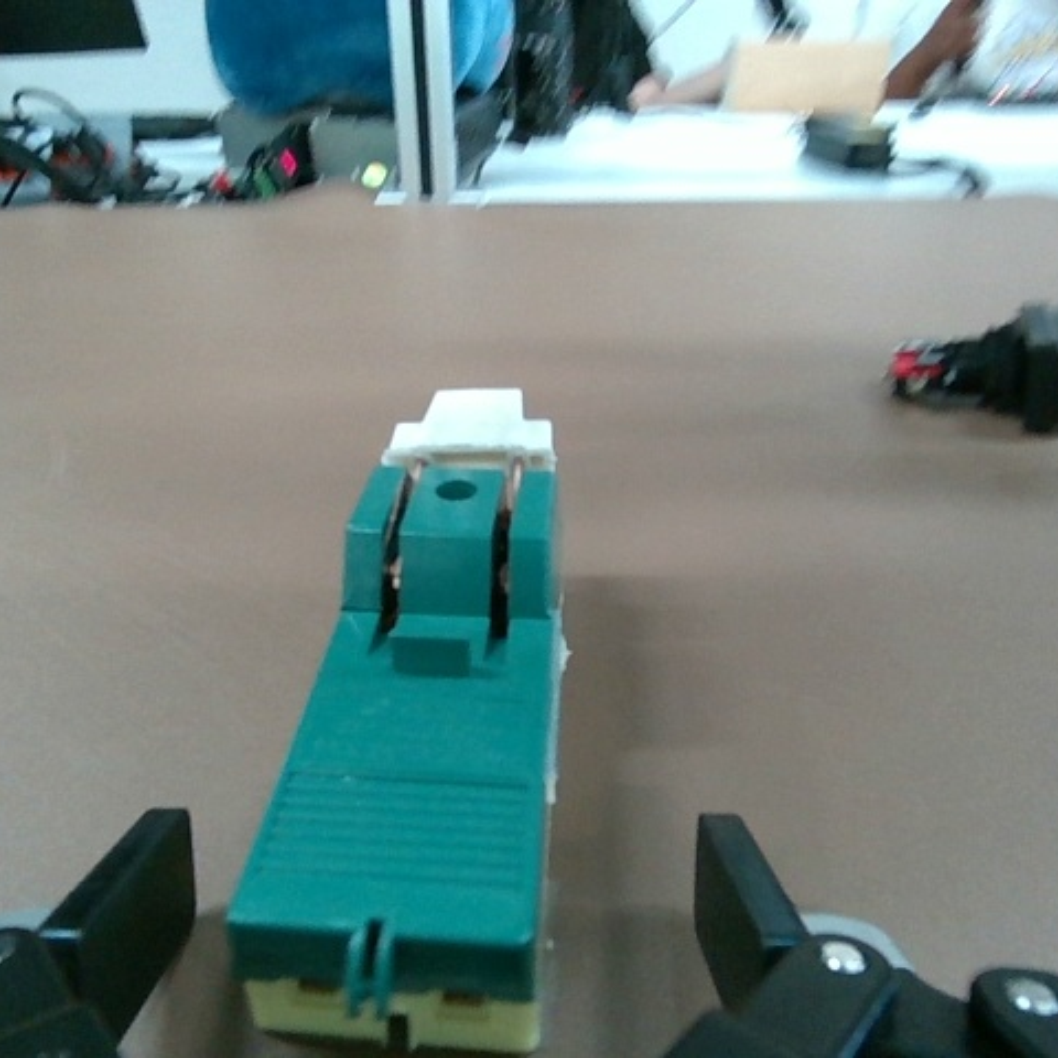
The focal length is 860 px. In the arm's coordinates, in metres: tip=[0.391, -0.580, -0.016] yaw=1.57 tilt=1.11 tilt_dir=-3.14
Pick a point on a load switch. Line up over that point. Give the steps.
Load switch: at (435, 774)
Spot straight below the gripper: (444, 861)
Gap right in the picture ≈ 0.001 m
Gap up in the picture ≈ -0.013 m (as if seen from straight overhead; perspective puts the point's pixel above the landing spot)
Picture right, in the arm's axes = (cos(yaw), sin(yaw)) = (cos(1.57), sin(1.57)) = (0.001, 1.000)
Picture up, in the arm's axes = (-sin(yaw), cos(yaw)) = (-1.000, 0.001)
Move = gap right * picture right + gap up * picture up = 0.001 * (0.001, 1.000) + (-0.013) * (-1.000, 0.001) = (0.013, 0.001) m
Goal = tip + move = (0.391, -0.580) + (0.013, 0.001) = (0.404, -0.579) m
Length of the move = sqrt(0.013^2 + 0.001^2) = 0.013 m
Lined up before moving (within 0.02 m)? 0.013 < 0.02, so yes
